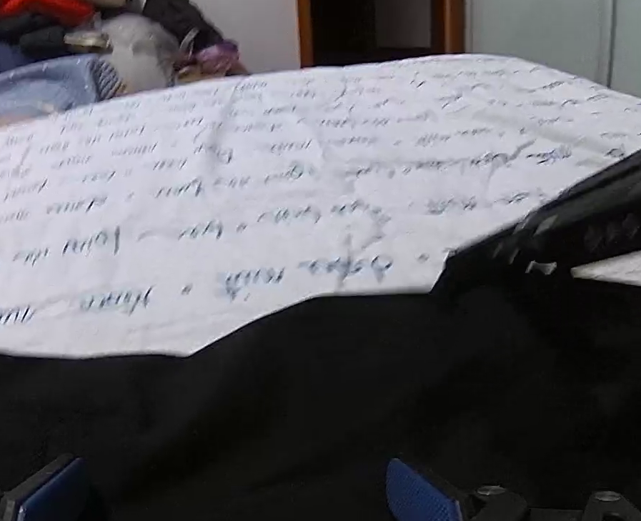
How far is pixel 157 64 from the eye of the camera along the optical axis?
2.106 metres

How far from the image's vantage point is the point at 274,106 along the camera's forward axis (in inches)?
22.34

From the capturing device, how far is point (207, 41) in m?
2.321

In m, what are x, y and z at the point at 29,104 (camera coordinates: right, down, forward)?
(-0.585, -0.344, 0.962)

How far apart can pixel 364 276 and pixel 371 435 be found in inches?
4.65

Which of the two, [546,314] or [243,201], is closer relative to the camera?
[546,314]

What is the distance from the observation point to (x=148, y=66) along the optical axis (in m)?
2.058

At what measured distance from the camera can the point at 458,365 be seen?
0.621ft

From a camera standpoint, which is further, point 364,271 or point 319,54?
point 319,54

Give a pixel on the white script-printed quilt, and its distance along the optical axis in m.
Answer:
[171,215], 0.333 m

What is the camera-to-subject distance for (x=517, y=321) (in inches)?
8.29

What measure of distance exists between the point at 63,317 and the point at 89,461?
114mm

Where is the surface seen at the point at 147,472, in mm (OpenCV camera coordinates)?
(-50, 63, 143)

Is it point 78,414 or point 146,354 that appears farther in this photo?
point 146,354

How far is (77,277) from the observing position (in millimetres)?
272

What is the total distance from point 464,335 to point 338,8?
3.297 m

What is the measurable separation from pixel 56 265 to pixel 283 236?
133 mm

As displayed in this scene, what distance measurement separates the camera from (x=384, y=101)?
56.4 centimetres
